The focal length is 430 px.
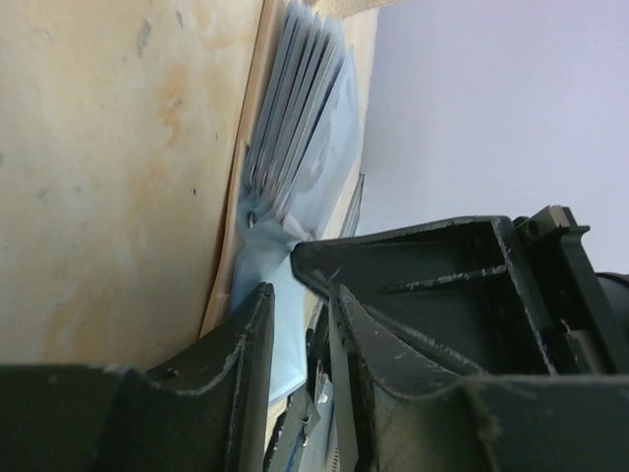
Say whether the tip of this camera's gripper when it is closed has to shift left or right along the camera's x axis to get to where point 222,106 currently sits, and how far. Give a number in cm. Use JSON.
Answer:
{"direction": "left", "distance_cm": 1.8}

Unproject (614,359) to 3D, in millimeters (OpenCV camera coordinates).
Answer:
(98, 40, 141)

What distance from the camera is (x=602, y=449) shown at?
30mm

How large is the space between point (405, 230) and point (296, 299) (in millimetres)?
54

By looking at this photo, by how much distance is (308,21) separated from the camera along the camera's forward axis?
131 millimetres

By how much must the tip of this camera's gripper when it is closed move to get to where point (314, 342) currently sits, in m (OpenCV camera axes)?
(0.005, 0.073, 0.218)

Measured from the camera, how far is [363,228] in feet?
2.468

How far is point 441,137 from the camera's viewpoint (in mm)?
648

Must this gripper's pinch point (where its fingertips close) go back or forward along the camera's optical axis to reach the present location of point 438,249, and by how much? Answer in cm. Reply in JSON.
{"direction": "forward", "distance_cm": 2.6}

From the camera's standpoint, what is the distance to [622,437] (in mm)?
30

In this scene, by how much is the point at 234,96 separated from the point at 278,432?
0.229m

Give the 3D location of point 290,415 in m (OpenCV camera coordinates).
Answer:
(-0.017, 0.126, 0.296)

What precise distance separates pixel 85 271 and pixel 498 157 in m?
0.669

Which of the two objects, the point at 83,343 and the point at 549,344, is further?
the point at 549,344

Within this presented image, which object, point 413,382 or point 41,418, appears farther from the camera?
point 413,382

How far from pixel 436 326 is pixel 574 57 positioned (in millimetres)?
566

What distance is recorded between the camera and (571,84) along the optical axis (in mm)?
577

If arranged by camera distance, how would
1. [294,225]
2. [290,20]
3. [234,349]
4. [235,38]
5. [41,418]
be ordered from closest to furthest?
[41,418] < [234,349] < [235,38] < [290,20] < [294,225]

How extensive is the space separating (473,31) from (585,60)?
148 mm

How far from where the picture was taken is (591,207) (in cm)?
64.5

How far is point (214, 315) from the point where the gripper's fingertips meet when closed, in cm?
3.9

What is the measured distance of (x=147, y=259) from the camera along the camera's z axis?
0.082m

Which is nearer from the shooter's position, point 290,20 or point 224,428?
point 224,428

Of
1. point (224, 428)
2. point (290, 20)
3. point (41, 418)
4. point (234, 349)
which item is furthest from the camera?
point (290, 20)

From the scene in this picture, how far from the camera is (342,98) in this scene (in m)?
0.150

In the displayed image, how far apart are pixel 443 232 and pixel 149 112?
0.425 feet

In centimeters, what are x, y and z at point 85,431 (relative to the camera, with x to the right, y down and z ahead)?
(-1.6, 1.4, 3.0)
